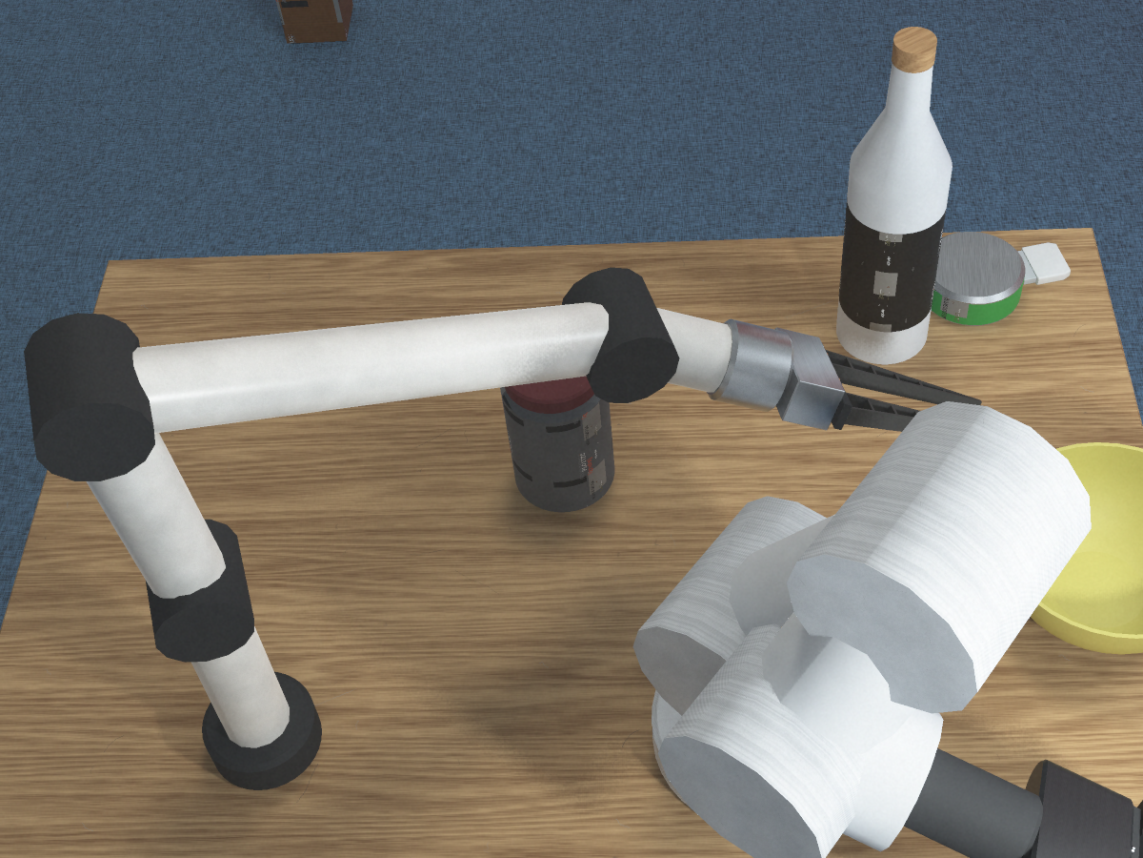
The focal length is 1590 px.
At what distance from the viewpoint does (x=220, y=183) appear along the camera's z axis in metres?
2.485

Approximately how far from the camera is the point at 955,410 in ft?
2.707

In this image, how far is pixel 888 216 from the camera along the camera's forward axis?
1196 mm

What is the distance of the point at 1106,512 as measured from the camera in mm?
1192

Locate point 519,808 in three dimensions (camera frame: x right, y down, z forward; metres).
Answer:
(-0.036, 0.261, 1.097)

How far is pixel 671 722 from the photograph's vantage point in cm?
109.2

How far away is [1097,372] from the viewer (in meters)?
1.302

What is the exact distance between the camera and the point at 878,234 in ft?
3.979

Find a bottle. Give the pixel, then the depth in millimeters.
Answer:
[894,214], 1193 millimeters

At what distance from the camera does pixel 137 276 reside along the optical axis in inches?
57.24

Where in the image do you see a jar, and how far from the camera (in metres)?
[559, 442], 1.177 metres

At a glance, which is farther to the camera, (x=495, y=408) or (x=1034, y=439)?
(x=495, y=408)

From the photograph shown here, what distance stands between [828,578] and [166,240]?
181.8cm

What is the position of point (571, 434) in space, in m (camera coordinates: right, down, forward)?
(0.000, 0.004, 1.172)

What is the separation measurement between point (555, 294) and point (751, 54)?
4.325ft

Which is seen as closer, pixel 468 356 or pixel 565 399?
pixel 468 356

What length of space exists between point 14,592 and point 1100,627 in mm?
821

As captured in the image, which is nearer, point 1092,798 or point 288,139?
point 1092,798

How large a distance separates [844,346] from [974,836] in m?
0.546
